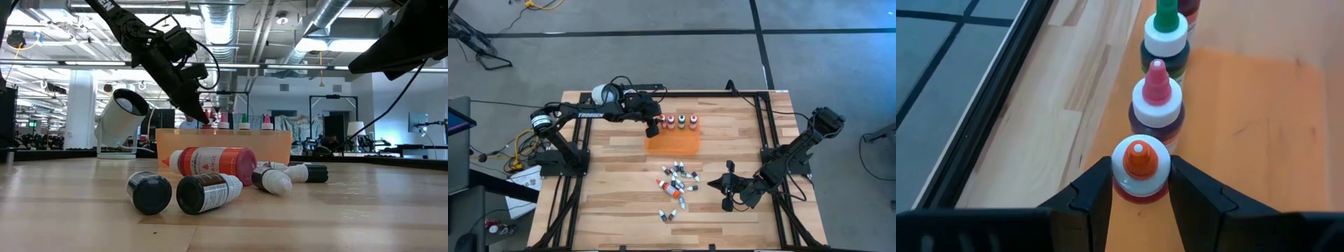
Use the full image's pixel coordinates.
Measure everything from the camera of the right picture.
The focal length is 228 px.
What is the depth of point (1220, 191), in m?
0.069
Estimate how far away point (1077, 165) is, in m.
0.211
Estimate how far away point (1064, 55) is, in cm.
26.6
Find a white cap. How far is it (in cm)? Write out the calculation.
Location: (1137, 183)
Opposite edges: (1141, 134), (1141, 196)
Size in the image = 196 - 134 = 62 px
Actual size ≈ 2.7 cm
Depth = focal length * actual size / size in the image = 228 * 2.7 / 62 = 9.9 cm
